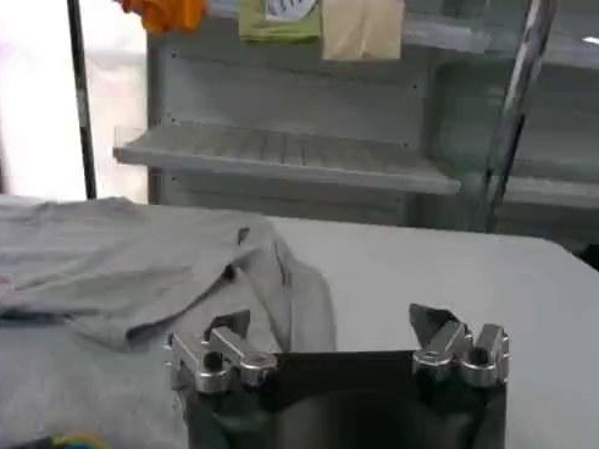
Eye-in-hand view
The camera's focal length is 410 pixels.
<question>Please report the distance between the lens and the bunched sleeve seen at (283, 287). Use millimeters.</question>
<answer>Approximately 365 mm</answer>
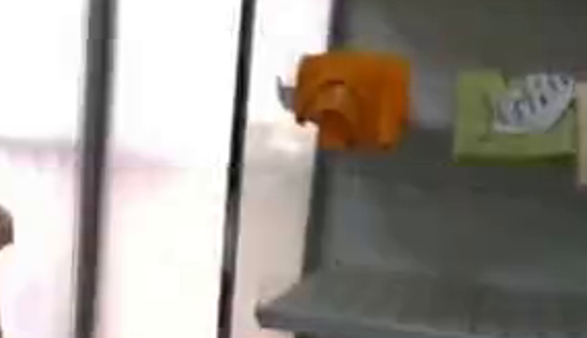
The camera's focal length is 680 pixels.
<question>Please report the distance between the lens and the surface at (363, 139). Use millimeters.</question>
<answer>Approximately 1093 mm</answer>
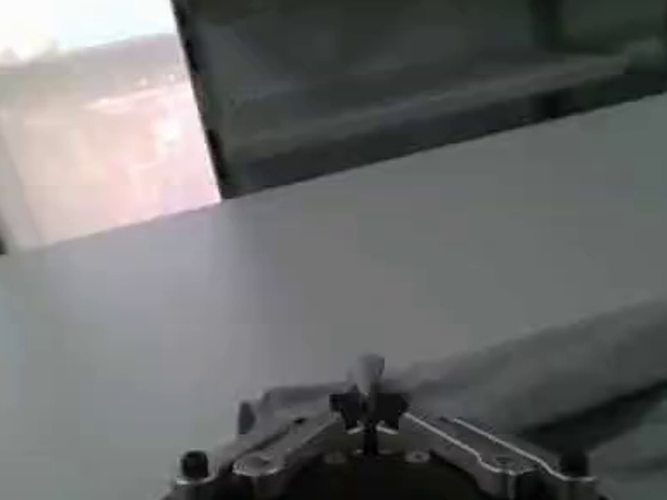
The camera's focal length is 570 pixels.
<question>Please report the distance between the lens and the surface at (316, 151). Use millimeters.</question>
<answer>Approximately 1500 mm</answer>
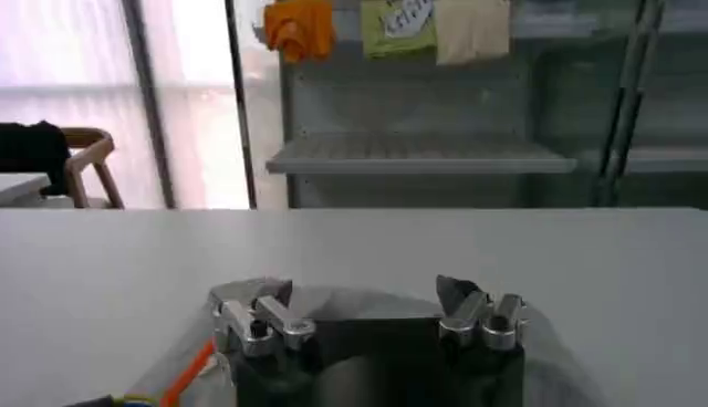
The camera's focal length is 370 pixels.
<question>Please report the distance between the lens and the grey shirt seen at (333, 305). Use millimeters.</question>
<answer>Approximately 330 mm</answer>
